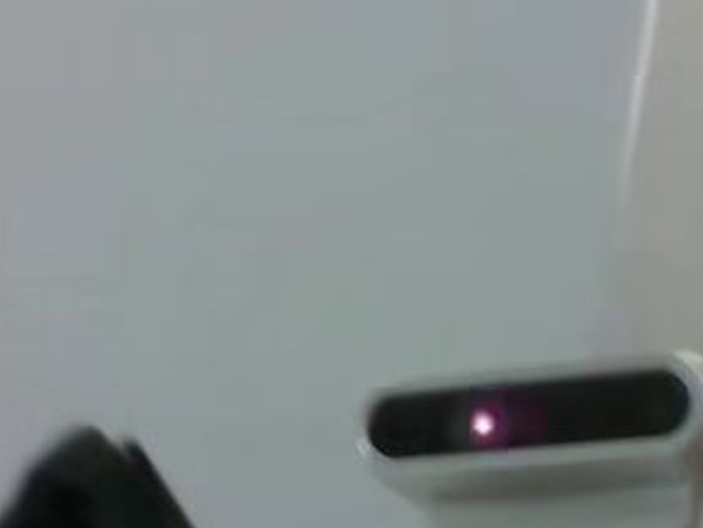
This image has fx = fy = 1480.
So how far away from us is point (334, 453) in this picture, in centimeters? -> Roughly 75.8 cm
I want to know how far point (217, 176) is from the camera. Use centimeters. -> Roughly 78.3 cm
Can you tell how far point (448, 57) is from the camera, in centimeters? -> Roughly 77.1 cm
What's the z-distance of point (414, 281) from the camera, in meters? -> Roughly 0.758 m
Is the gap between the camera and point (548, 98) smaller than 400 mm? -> No
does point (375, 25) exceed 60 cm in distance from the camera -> Yes
